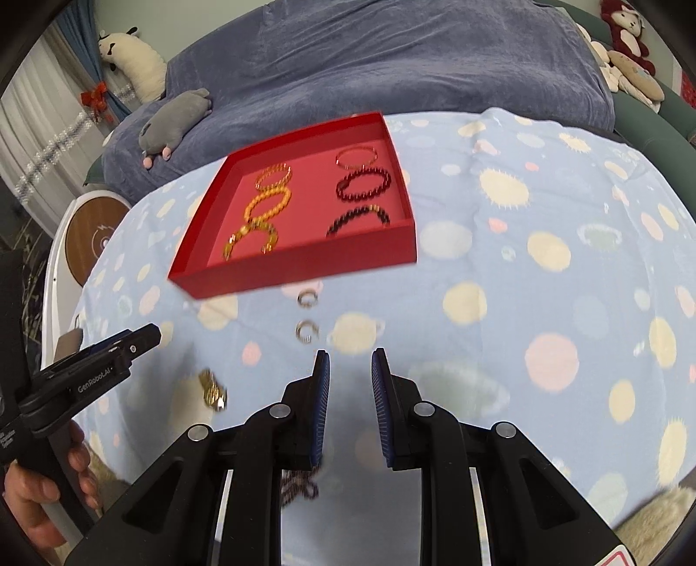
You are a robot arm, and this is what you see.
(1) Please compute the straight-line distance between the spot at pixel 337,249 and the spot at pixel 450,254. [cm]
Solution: 9.7 cm.
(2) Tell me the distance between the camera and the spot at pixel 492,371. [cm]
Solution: 16.3 cm.
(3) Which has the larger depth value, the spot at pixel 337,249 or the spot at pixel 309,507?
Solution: The spot at pixel 337,249.
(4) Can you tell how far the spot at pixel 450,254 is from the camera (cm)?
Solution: 22.0 cm.
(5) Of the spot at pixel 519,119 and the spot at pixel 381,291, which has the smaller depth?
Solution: The spot at pixel 381,291.
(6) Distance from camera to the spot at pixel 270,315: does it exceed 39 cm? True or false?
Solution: False.
